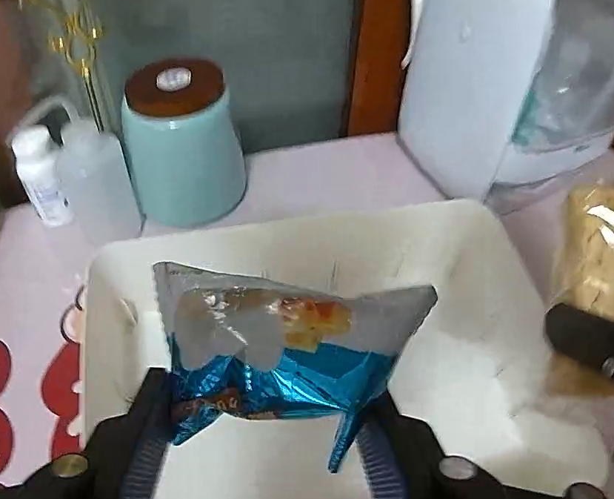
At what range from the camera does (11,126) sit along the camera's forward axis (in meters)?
0.39

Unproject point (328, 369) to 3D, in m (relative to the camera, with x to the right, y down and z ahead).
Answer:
(0.005, 0.026, 0.099)

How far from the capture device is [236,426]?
308 millimetres

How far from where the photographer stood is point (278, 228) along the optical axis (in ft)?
1.06

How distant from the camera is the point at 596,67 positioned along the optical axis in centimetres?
35.8

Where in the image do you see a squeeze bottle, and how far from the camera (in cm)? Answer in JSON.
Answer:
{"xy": [97, 177], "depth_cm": 34.4}

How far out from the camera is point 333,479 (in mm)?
289

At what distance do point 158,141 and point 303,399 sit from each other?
30.1 centimetres

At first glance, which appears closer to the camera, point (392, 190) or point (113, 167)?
point (113, 167)

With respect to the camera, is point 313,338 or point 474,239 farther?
point 474,239

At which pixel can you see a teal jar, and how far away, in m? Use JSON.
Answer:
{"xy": [181, 155], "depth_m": 0.360}

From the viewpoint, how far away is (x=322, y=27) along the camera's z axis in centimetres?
45.2

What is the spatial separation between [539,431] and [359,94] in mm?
406

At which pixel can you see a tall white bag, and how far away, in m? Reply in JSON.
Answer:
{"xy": [518, 58], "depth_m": 0.303}

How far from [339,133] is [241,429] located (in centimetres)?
40.0

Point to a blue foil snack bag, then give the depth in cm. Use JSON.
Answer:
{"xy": [298, 348], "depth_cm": 10.0}

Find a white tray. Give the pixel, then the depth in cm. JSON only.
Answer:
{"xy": [408, 215], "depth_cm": 34.5}

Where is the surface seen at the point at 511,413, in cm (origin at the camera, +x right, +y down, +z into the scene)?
(16.5, 12.7, 32.0)

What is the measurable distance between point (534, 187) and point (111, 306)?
16.26 inches

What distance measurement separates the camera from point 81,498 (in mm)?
63

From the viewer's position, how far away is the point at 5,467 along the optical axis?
0.26 metres

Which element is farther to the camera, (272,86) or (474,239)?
(272,86)
